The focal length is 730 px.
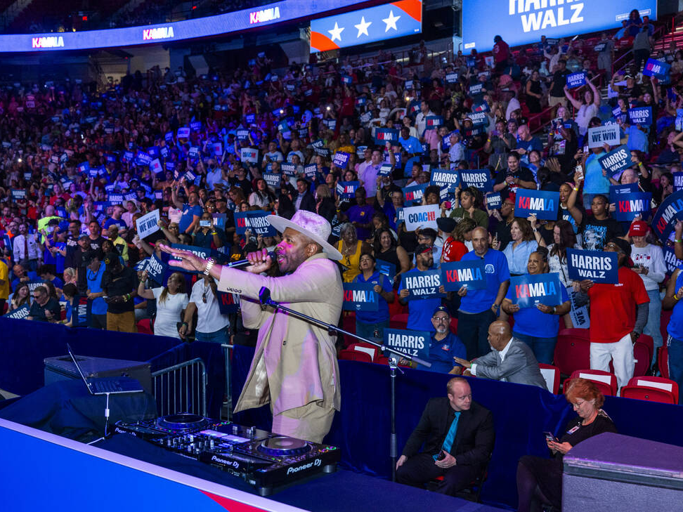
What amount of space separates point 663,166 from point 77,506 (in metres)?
10.5

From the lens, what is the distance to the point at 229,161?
1773 cm

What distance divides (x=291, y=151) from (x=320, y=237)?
12025mm

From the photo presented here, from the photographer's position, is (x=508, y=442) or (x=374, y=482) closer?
(x=374, y=482)

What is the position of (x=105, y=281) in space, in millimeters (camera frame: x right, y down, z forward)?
(-3505, 375, 10655)

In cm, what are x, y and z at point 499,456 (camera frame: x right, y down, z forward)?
(126, 160, 586)

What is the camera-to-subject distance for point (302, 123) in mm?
18210

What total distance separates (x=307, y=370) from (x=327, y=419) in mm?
334

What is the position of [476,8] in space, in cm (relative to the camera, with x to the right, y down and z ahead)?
(403, -739, 2192)

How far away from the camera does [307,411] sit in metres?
4.15

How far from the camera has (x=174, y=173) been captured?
717 inches

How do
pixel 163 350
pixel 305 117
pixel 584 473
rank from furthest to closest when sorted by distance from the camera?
pixel 305 117 > pixel 163 350 > pixel 584 473

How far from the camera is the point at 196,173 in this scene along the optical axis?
1768 cm

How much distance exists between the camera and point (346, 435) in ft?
22.4

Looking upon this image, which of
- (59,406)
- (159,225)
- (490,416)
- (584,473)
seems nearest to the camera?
(584,473)

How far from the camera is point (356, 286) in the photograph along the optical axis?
8632mm

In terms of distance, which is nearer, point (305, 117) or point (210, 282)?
point (210, 282)

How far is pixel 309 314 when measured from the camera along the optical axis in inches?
165

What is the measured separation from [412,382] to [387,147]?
8.13 m

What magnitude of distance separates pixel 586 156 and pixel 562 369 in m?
3.92

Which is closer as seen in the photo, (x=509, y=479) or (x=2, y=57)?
(x=509, y=479)

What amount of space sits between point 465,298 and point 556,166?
11.3ft

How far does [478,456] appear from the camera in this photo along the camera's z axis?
5578 mm
